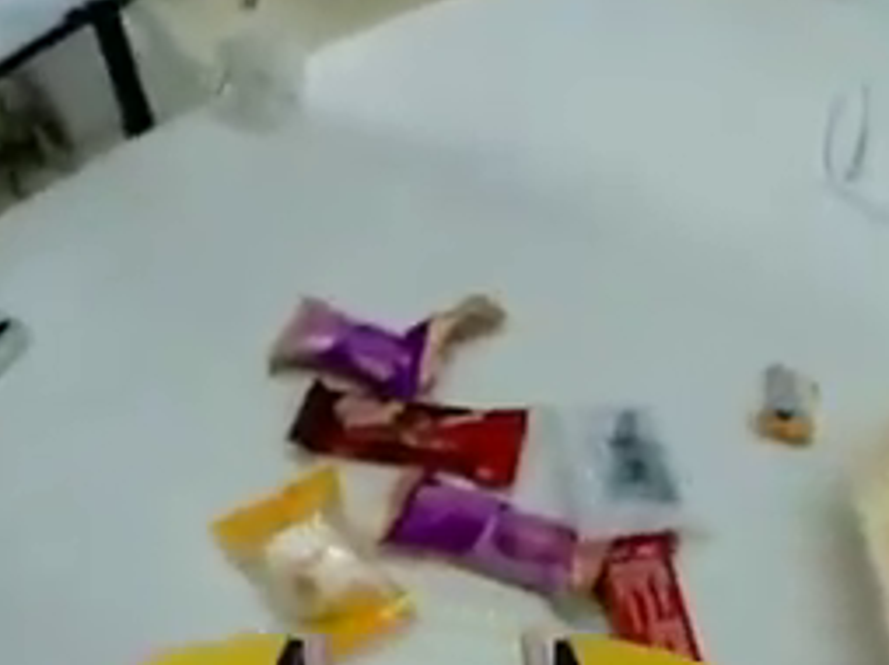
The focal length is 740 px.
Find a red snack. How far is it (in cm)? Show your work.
Pixel: (474, 446)
Edges: (296, 420), (518, 451)
Apparent size = √((518 − 296)² + (451 − 420)²) = 224 px
Actual size ≈ 9.3 cm
Depth = focal length × actual size ÷ apparent size = 740 × 9.3 ÷ 224 = 30.7 cm
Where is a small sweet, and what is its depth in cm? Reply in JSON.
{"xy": [288, 533], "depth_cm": 25.7}
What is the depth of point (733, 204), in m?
0.421
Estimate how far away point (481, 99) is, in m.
0.556
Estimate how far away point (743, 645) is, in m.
0.219
